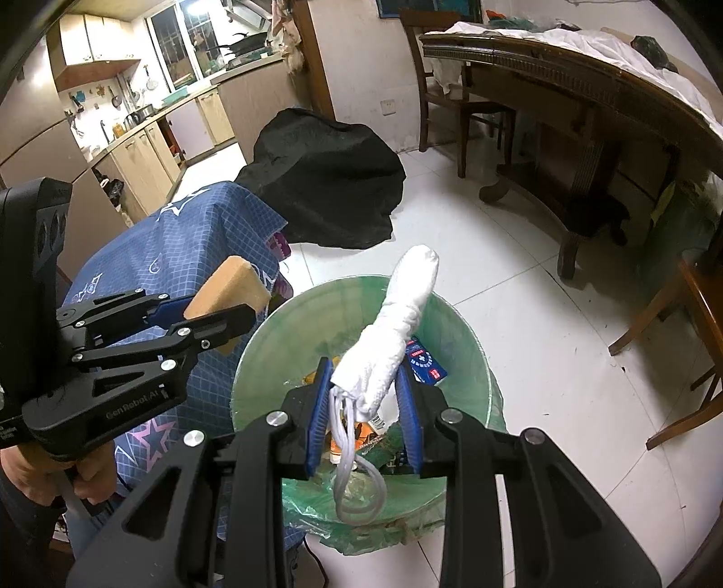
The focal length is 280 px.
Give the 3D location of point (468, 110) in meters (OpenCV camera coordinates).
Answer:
(0.481, -0.868, 0.998)

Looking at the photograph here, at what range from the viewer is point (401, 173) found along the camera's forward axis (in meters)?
1.262

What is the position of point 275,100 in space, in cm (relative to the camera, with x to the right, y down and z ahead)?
(-51.4, -115.2, 124.6)

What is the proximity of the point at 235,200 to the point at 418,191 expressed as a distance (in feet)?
3.152

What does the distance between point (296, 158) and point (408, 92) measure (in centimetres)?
82.2

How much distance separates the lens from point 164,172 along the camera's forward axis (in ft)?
5.908

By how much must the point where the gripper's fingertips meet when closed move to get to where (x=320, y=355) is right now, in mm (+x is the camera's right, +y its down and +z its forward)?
(-56, 33, 206)

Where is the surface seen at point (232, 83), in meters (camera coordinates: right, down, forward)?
(-0.739, -1.202, 1.062)

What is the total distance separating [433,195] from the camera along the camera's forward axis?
46.73 inches

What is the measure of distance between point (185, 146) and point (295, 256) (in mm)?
2567

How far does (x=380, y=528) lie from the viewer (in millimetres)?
155

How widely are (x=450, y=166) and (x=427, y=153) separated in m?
0.220

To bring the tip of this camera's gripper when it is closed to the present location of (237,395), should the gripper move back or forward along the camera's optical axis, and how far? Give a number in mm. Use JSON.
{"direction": "forward", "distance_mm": 101}

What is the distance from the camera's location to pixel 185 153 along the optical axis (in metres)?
2.300

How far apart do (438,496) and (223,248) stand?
43.2 cm

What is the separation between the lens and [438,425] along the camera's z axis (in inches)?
2.93

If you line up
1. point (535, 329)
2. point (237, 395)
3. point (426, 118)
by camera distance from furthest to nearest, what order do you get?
point (426, 118) > point (535, 329) > point (237, 395)

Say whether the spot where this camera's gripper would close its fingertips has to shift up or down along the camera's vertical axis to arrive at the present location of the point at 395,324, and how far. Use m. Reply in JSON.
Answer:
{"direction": "up", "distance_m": 0.026}

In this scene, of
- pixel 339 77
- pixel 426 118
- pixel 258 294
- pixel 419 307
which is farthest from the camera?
pixel 426 118

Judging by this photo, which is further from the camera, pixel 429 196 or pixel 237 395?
pixel 429 196

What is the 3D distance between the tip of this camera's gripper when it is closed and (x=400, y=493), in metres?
0.147

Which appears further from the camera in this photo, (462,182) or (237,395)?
(462,182)

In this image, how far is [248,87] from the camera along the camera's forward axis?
111.9 cm

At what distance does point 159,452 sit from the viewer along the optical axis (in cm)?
17.5

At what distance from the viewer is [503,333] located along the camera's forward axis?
725 mm

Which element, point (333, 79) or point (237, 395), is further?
point (333, 79)

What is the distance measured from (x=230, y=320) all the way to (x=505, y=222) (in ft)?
3.702
